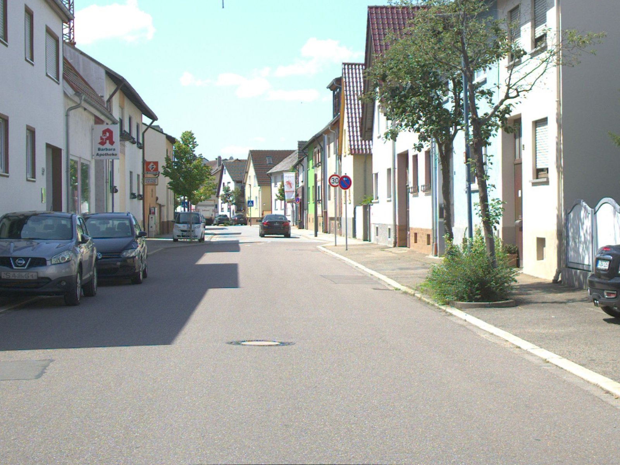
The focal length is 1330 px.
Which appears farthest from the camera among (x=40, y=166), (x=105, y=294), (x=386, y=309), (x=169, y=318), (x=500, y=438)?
(x=40, y=166)

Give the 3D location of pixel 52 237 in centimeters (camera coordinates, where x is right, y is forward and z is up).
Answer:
(-444, 2280, -8)

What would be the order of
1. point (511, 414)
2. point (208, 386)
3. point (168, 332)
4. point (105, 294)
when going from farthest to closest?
point (105, 294)
point (168, 332)
point (208, 386)
point (511, 414)

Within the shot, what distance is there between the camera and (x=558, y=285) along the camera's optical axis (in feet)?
82.2

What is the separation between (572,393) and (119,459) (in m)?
4.57

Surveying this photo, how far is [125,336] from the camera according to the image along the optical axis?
632 inches

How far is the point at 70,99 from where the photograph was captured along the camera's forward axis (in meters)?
39.0

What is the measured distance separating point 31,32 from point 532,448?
1011 inches

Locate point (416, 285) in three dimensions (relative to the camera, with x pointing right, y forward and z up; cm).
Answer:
(221, 2752, -108)

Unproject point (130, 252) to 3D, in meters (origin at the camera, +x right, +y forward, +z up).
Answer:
(-3.88, 28.55, -0.43)

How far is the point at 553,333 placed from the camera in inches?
649

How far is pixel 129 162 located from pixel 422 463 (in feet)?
168

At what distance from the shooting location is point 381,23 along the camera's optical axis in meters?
57.4

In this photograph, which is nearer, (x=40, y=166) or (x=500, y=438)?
(x=500, y=438)

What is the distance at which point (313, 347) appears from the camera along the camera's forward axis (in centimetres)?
1480

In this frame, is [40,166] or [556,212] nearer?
[556,212]

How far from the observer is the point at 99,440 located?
343 inches

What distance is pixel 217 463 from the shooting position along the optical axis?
7.93 m

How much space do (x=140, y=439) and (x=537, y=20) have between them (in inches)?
858

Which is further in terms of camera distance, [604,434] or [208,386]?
[208,386]

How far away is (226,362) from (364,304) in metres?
9.01

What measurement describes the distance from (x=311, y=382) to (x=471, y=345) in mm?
4082

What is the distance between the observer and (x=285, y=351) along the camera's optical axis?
14.3 metres
